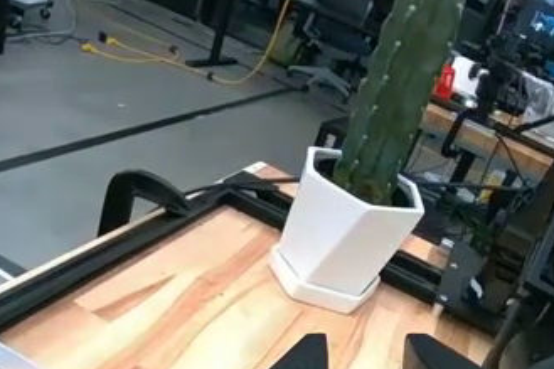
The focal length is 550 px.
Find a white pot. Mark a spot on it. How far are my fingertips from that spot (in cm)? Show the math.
Where the fingertips would meet: pixel (374, 360), depth ≈ 11.0 cm
White pot: pixel (349, 248), depth ≈ 56.1 cm
Ahead = object depth − fingertip depth = 56.1 − 11.0 = 45.1 cm
Right of the fingertips ≈ 1.6 cm
Down from the fingertips ≈ -3.6 cm
Total distance = √(ahead² + right² + down²) = √(45.1² + 1.6² + (-3.6)²) = 45.3 cm
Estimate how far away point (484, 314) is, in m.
0.672
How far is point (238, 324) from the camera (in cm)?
53.0
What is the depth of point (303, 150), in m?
3.711
